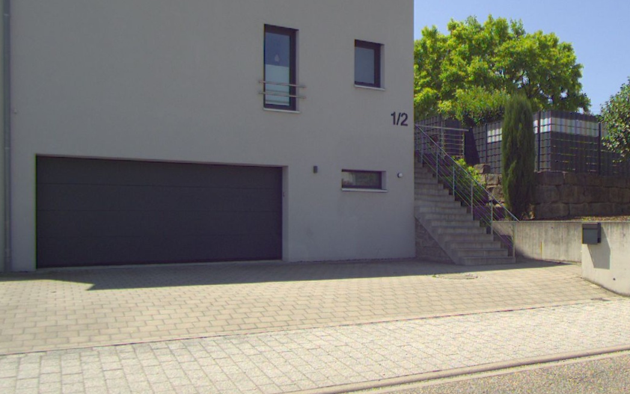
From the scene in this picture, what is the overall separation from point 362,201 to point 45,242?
22.3ft

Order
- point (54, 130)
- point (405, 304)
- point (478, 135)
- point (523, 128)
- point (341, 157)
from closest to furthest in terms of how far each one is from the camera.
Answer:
1. point (405, 304)
2. point (54, 130)
3. point (341, 157)
4. point (523, 128)
5. point (478, 135)

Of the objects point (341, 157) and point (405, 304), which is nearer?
point (405, 304)

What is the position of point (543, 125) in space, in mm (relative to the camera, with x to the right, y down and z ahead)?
(6600, -2014, 16480)

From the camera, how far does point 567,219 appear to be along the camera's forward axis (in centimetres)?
1321

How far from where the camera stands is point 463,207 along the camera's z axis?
52.1 feet

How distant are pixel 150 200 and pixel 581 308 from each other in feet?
29.7

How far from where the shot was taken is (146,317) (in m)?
7.33

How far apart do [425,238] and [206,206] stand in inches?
207

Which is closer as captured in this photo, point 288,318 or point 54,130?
point 288,318

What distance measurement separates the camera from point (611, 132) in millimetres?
14744

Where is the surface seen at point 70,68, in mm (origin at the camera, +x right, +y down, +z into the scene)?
(-4616, -2356, 12343)

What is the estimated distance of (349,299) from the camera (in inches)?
332

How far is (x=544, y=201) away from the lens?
15.6 meters

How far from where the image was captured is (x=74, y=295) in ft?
26.9

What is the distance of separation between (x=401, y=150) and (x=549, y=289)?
628cm

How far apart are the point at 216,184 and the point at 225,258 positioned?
5.30 feet

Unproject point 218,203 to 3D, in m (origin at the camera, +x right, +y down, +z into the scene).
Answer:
(-2.12, 0.14, 13.88)

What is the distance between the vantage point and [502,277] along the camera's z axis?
1040cm

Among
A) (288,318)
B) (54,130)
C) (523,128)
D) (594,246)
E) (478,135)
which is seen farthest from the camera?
(478,135)

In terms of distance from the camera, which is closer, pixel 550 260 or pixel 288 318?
pixel 288 318

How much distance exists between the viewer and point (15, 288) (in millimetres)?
8660

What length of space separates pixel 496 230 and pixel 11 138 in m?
11.3
